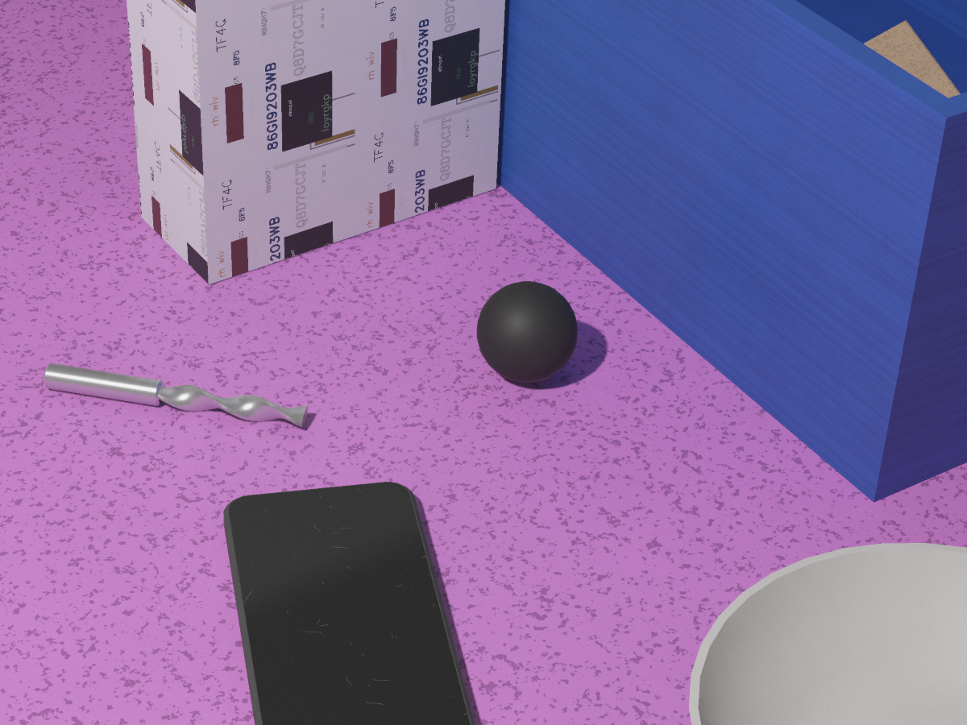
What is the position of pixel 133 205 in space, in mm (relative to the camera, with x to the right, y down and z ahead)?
(-159, -71, 981)

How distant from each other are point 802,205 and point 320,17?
219mm

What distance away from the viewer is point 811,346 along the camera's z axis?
0.84m

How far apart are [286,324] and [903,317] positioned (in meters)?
0.27

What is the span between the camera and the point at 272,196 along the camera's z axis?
92.7cm

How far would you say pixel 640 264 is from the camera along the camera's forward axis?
3.030 feet

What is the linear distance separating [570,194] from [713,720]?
0.32 m

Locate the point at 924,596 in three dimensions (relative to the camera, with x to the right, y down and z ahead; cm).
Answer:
(15.4, 8.2, 75.7)

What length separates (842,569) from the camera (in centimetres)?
75.3

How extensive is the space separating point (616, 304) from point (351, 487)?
0.17m

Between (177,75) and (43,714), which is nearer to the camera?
(43,714)

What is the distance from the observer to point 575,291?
3.082 feet

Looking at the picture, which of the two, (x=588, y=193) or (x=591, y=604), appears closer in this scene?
(x=591, y=604)

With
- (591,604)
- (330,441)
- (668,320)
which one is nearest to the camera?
(591,604)

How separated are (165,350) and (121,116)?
19.3 cm

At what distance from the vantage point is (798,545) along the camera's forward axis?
81.0cm

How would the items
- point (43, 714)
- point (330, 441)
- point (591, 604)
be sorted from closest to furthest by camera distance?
1. point (43, 714)
2. point (591, 604)
3. point (330, 441)

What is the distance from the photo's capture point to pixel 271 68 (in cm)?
89.1

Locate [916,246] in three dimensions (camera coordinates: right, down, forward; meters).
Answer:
(0.153, -0.041, 0.764)

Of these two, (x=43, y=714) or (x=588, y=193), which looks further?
(x=588, y=193)

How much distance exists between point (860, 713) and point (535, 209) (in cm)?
33.0

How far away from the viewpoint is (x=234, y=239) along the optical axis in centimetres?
92.7

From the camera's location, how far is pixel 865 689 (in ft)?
2.44
